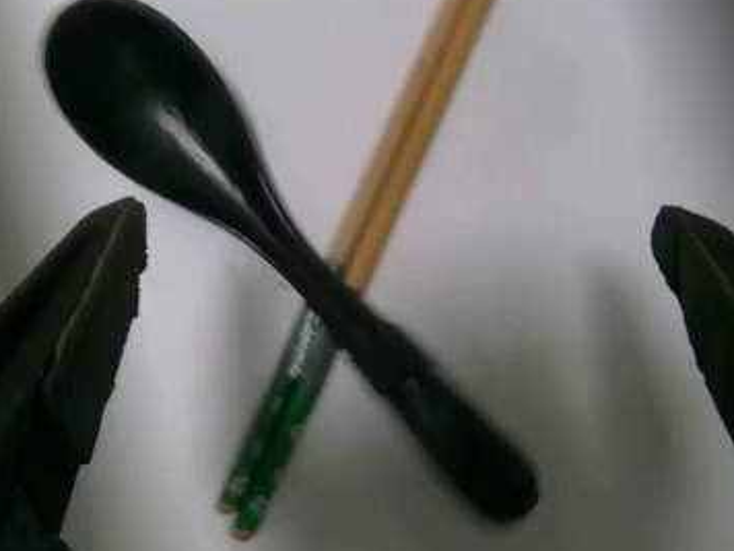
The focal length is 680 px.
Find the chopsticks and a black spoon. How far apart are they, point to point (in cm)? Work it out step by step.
Chopsticks: at (452, 67), depth: about 19.6 cm
Black spoon: at (275, 252), depth: about 18.3 cm
Gap in the image plane: about 7.3 cm
Depth gap = 19.6 - 18.3 = 1.3 cm
Distance = sqrt(gap in the image plane^2 + depth gap^2) = sqrt(7.3^2 + 1.3^2) = 7.4 cm
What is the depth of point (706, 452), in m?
0.181
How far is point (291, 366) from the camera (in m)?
0.188
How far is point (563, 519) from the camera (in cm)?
18.6
